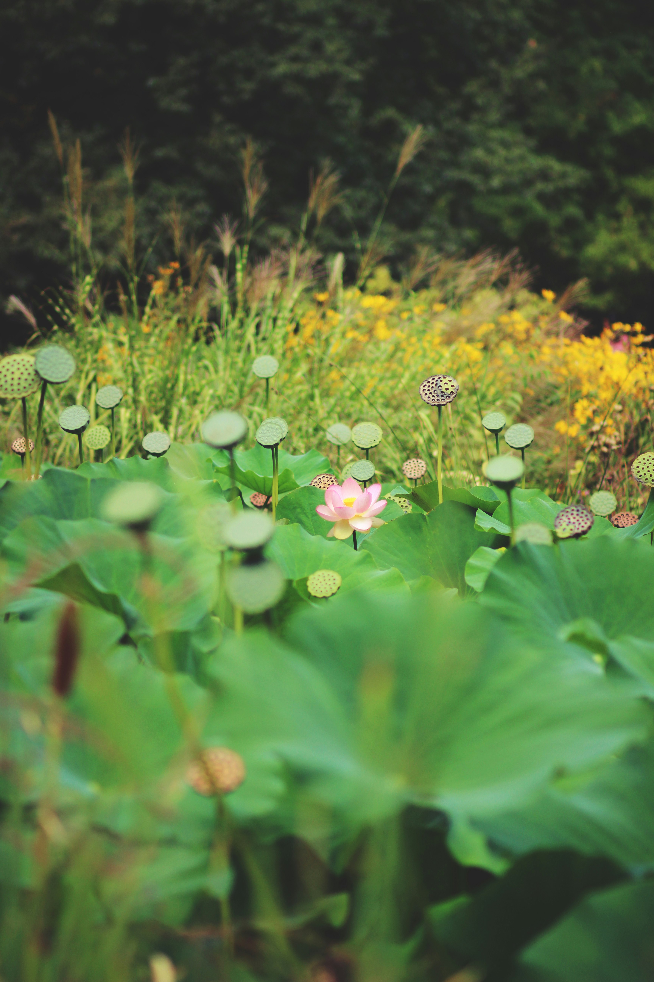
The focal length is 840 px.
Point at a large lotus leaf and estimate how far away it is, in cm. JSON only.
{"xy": [461, 702], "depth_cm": 127.2}
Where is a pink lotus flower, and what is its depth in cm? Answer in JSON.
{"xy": [351, 508], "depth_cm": 243.5}
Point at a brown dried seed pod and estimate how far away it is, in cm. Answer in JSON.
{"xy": [216, 772], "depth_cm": 113.7}
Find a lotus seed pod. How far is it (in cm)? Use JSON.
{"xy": [132, 504], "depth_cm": 110.9}
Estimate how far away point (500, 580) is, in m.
1.73
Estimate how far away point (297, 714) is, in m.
1.22
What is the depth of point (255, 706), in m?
1.20
